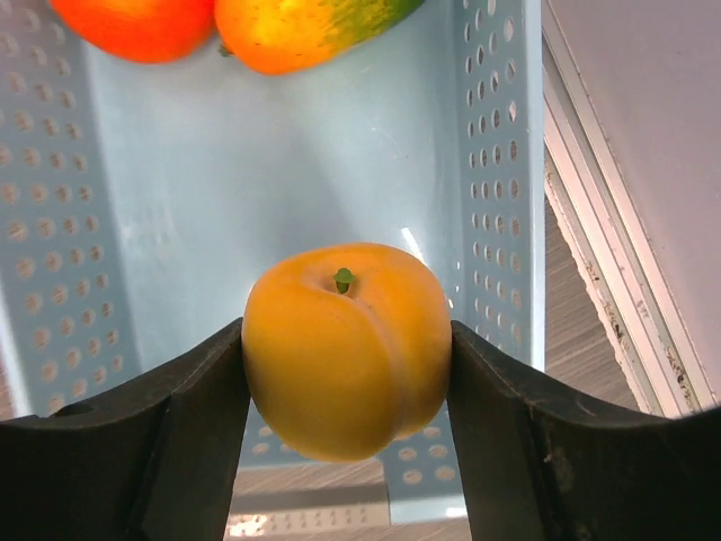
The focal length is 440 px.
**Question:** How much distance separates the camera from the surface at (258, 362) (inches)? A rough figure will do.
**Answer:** It's 5in away.

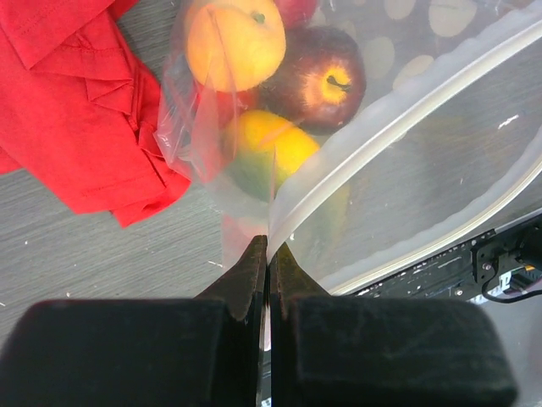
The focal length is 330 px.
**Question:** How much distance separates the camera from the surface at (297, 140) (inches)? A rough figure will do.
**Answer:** It's 9in away.

